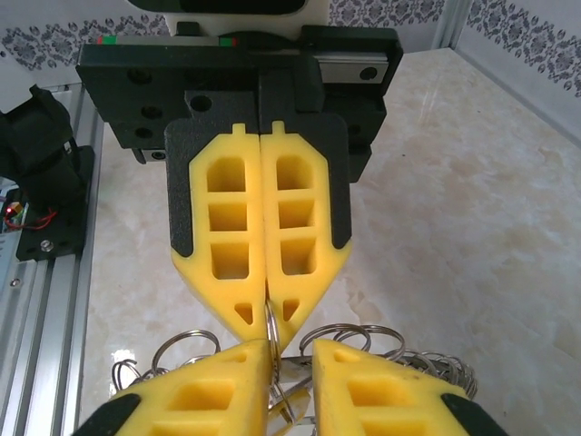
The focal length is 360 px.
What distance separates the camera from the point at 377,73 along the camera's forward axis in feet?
0.423

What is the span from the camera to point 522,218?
450mm

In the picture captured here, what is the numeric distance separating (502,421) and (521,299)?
132 mm

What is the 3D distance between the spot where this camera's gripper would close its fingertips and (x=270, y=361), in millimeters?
6

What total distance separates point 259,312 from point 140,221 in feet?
1.291

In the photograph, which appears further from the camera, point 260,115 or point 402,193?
point 402,193

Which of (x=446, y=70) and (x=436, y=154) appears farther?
(x=446, y=70)

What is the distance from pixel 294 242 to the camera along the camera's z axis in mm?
103

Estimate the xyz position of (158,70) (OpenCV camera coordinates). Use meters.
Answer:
(-0.039, -0.045, 0.104)

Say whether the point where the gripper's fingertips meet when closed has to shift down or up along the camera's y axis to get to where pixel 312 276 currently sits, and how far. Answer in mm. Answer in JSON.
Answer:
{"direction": "up", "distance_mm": 20}

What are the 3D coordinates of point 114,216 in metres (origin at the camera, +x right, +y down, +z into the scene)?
(-0.224, -0.007, 0.453)

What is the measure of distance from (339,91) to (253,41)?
0.037m

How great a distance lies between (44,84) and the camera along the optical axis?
653mm

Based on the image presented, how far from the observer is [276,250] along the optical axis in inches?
3.95

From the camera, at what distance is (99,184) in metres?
0.490

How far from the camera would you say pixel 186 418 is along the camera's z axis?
0.058m

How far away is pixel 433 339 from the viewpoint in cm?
34.9

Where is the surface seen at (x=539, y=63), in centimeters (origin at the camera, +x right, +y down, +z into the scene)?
(43.5, -27.7, 61.8)

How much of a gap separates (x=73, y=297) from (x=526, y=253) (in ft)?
1.685

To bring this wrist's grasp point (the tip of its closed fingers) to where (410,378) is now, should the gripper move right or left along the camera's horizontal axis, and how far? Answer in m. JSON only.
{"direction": "right", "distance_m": 0.023}

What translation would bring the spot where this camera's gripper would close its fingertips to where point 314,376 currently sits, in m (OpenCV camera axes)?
(0.005, 0.003, -0.006)

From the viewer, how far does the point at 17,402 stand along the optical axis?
1.024 feet

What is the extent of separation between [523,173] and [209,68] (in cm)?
53.7

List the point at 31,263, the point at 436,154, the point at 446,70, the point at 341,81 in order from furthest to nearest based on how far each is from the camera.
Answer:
the point at 446,70, the point at 436,154, the point at 31,263, the point at 341,81

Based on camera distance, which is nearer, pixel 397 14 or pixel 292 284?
pixel 292 284

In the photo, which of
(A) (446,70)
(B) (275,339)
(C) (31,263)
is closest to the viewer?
(B) (275,339)

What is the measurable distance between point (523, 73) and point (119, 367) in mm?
786
